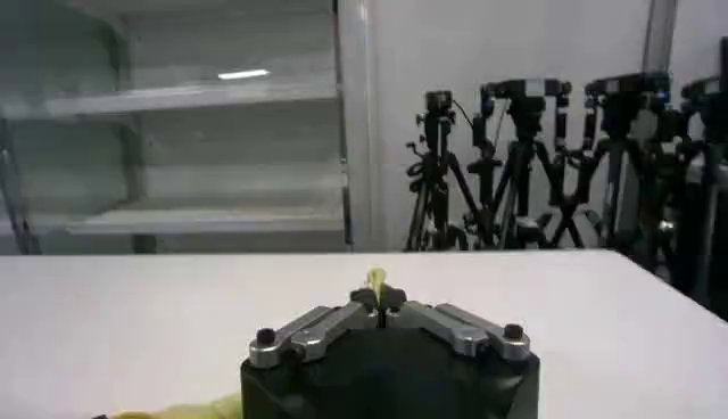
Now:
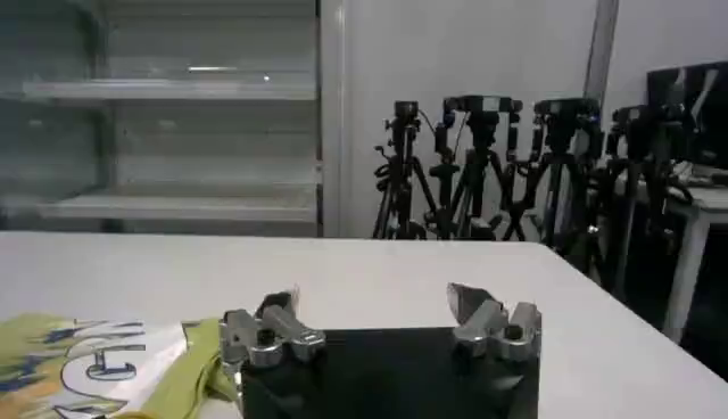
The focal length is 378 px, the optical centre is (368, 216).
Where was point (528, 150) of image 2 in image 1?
[580, 138]
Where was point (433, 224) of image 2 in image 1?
[474, 226]
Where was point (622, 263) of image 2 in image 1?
[703, 263]
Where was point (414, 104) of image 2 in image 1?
[447, 93]
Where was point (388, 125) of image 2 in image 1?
[419, 120]
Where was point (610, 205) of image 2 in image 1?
[682, 196]
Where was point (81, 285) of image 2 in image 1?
[69, 322]
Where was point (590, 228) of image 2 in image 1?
[663, 224]
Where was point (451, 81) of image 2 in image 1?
[485, 65]
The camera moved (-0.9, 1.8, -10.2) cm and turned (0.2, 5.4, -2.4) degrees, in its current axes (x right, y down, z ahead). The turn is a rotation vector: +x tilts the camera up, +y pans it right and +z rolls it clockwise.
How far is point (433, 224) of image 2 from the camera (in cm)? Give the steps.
In image 1: (474, 226)
Lens distortion: small
With the camera's turn undone = (474, 226) rotated by (-0.2, -5.4, 2.4) degrees = (436, 231)
Disparity in y = 231 - 224 = 7 px, too small to triangulate
Depth by eye ≈ 129.5 cm
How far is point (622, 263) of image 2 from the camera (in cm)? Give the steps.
In image 1: (703, 263)
Lens distortion: small
With the camera's turn undone = (703, 263) rotated by (-0.2, -5.4, 2.4) degrees = (642, 273)
Disparity in x = 642 - 622 = 20 px
Pixels from centre = 642 - 368 = 274 px
Depth = (focal length * move right - pixels from centre * move ahead) / disparity = (378 * (-0.9) - 274 * (-10.2)) / 20 = (-340.2 - (-2794.8)) / 20 = 2454.6 / 20 = 122.7 cm
